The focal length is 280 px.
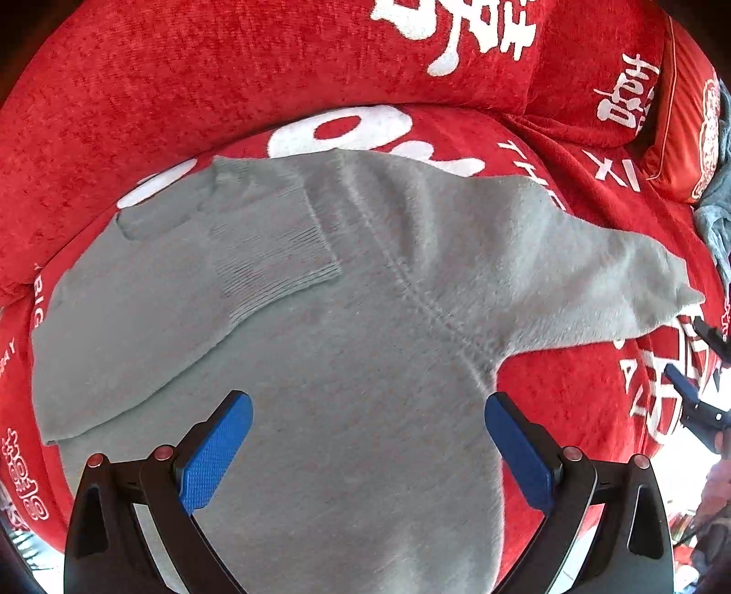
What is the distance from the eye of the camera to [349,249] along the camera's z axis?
19.7cm

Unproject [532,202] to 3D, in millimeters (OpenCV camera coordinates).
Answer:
(148, -96, 207)

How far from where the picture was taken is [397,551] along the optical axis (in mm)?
136

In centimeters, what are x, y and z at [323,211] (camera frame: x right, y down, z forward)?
(-3.4, -7.6, 20.6)

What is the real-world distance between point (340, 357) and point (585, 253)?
246 millimetres

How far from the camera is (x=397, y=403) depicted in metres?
0.17

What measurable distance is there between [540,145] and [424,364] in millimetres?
323

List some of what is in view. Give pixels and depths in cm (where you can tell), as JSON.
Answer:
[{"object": "grey sweater", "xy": [320, 366], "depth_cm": 17.8}, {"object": "red sofa cover", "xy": [160, 92]}]

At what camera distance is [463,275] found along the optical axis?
0.650 ft

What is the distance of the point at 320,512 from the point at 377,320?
0.14 metres

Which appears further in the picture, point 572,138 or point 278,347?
point 572,138

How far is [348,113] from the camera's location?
0.23m

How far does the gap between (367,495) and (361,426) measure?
4.8 centimetres

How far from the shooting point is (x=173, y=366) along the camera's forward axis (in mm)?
171

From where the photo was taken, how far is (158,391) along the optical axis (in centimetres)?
17.0

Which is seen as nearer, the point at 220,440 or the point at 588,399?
the point at 220,440

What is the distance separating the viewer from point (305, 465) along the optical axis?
168 mm

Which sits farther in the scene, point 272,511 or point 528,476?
point 272,511
